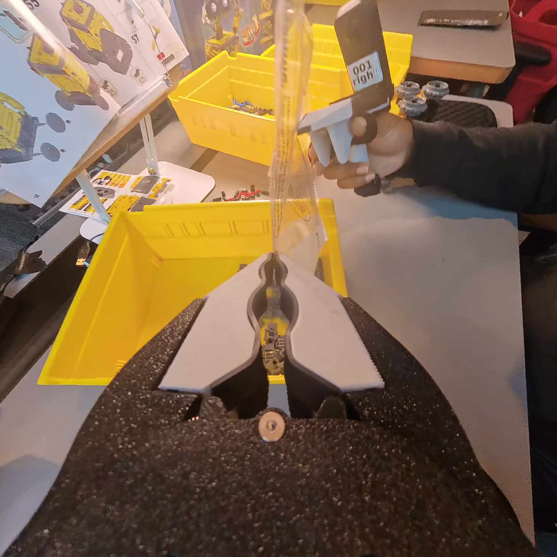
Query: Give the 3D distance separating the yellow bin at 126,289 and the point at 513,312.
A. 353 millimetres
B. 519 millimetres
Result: B.
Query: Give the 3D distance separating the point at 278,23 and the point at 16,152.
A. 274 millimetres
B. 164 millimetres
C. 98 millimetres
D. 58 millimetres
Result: A.
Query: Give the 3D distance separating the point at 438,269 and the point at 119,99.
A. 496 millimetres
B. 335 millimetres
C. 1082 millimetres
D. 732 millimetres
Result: A.
